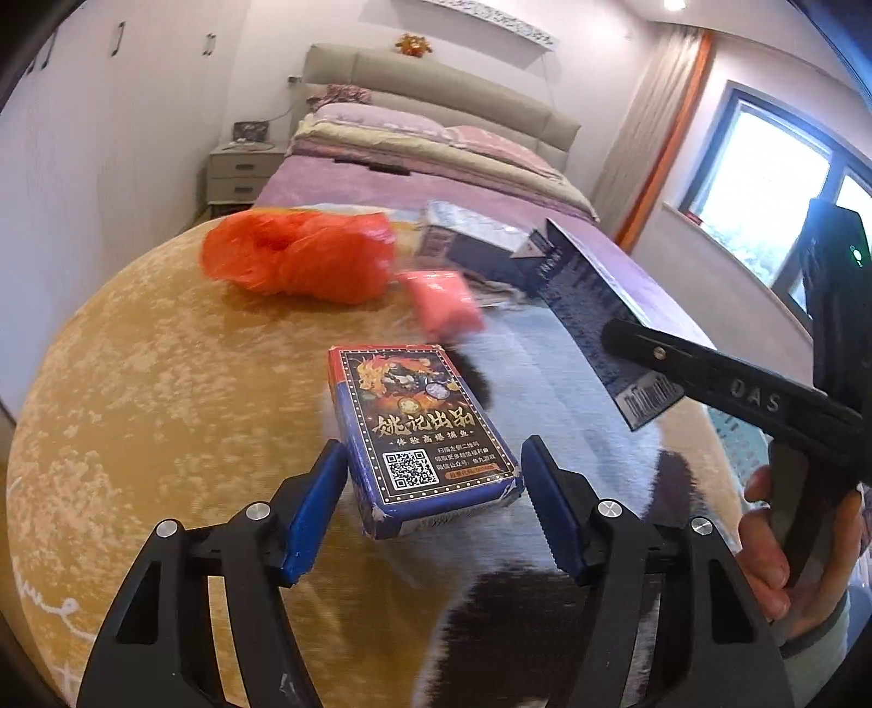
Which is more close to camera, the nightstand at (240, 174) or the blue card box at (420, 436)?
the blue card box
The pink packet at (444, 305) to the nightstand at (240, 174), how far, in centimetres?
198.1 centimetres
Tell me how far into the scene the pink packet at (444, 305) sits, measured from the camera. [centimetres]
21.3 centimetres
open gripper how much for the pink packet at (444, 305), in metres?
0.040 metres
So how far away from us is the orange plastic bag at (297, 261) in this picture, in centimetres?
17.1 centimetres
